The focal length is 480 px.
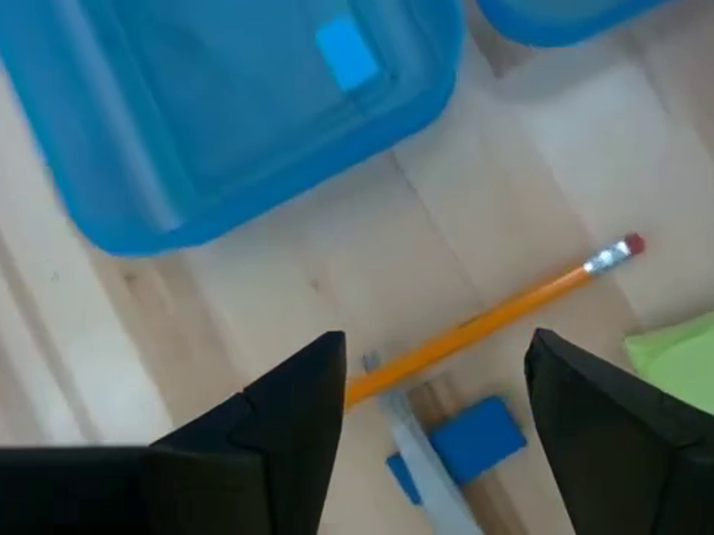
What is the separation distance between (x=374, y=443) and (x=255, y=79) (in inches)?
5.71

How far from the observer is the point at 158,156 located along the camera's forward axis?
0.197 m

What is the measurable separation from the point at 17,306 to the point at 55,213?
47 millimetres

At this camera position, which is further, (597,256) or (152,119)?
(152,119)

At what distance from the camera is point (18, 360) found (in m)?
0.227

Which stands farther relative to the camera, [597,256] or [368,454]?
[368,454]

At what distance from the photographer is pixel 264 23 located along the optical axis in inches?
7.31

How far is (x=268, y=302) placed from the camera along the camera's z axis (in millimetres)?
189

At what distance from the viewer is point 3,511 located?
0.037 metres

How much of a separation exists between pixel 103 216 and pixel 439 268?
0.378ft

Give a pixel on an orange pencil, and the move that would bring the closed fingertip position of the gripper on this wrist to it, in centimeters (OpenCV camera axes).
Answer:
[490,323], offset (2.6, 0.0, 5.1)

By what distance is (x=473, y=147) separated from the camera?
164 mm

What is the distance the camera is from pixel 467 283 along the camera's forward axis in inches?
6.54

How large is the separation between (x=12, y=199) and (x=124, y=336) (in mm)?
83

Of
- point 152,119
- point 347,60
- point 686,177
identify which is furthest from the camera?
point 152,119

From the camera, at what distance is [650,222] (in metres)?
0.148

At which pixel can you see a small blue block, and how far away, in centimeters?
[464, 443], 16.2 centimeters

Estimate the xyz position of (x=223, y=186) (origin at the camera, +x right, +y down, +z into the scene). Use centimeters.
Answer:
(-5.1, -3.2, 19.2)

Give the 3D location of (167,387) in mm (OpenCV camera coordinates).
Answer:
(-78, 50, 204)
